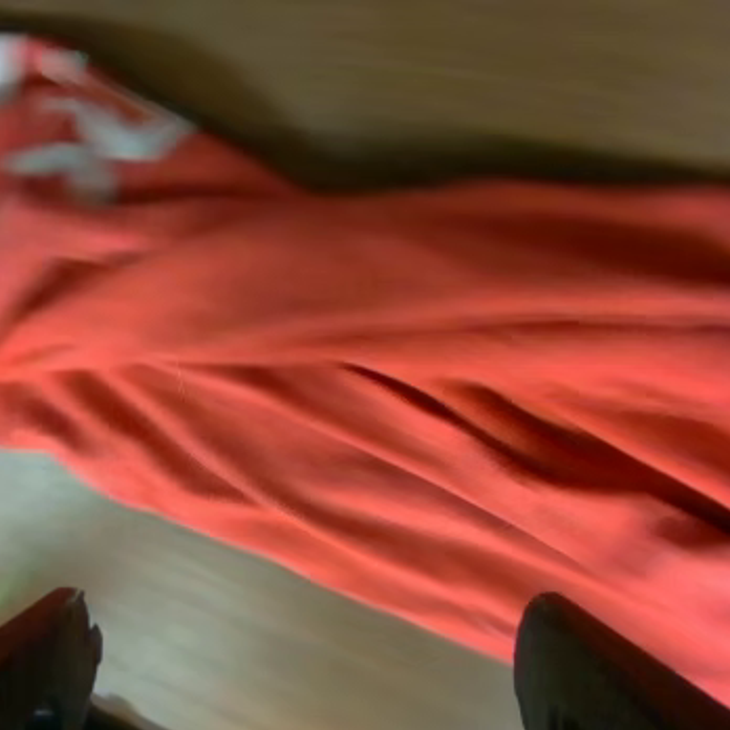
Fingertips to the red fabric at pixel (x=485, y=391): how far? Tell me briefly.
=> 0.134 m from the fingertips.
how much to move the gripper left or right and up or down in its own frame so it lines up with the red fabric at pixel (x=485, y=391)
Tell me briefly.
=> It's 0.056 m right and 0.022 m down.
